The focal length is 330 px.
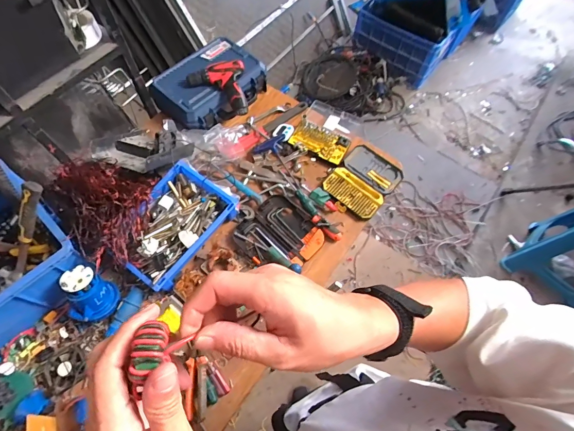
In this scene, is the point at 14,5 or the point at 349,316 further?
the point at 14,5

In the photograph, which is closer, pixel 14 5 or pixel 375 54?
pixel 14 5

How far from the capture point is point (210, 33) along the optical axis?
5.801 ft

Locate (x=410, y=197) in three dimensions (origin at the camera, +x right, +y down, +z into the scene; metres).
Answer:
(0.776, -0.115, 2.043)

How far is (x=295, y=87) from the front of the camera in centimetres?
223.8

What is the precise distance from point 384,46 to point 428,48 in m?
0.34

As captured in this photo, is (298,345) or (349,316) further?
(349,316)

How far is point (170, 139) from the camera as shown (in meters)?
0.97

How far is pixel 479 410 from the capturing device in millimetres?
297

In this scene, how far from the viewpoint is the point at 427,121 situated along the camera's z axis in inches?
92.84

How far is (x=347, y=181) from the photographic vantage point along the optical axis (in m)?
1.06

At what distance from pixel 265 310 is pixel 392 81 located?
251.6 centimetres

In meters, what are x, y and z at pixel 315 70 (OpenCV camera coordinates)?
(0.216, -1.082, 2.436)

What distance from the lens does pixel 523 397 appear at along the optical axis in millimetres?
273

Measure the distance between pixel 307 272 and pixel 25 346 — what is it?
714 mm

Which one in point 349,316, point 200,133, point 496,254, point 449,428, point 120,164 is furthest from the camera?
point 496,254

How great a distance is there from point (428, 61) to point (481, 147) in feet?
2.54

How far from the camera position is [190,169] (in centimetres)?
93.7

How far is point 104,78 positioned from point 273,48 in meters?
1.12

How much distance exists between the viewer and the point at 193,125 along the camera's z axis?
3.424ft

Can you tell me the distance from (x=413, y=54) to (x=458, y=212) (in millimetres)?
1124

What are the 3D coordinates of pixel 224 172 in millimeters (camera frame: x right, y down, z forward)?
(-192, -133, 1004)

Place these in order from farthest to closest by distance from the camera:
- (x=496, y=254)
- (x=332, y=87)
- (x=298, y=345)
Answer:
(x=332, y=87)
(x=496, y=254)
(x=298, y=345)
